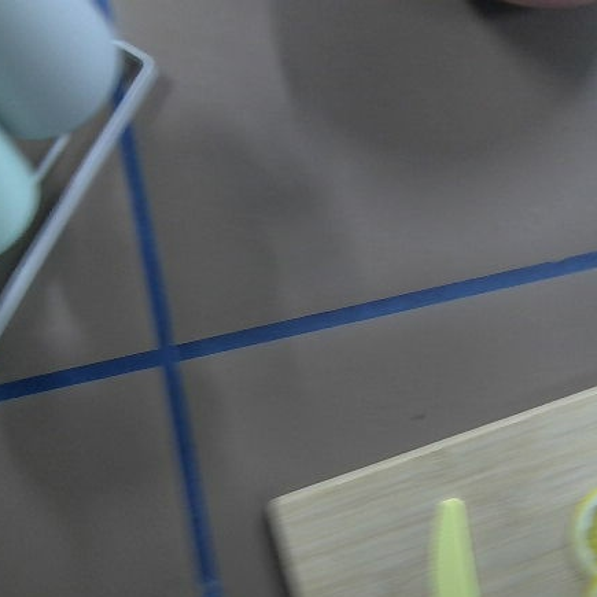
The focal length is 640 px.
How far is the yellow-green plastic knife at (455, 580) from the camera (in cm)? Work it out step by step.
Actual size ~ 2.7 cm
Edges: (429, 585), (477, 577)
Apparent size = sqrt((477 - 429)**2 + (585 - 577)**2) = 49 px
Distance from the camera = focal length * actual size / apparent size = 640 * 2.7 / 49 = 35.3 cm
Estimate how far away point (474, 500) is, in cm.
35.6
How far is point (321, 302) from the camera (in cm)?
37.9
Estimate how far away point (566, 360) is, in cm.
37.6
